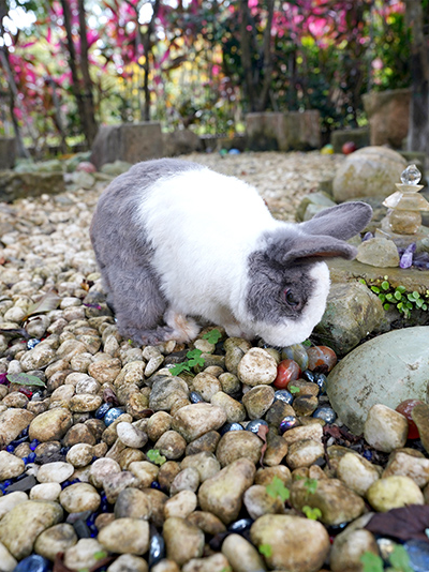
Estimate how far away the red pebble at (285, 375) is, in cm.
63.1
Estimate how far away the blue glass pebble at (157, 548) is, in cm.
43.9
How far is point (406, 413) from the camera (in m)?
0.53
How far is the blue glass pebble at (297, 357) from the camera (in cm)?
66.0
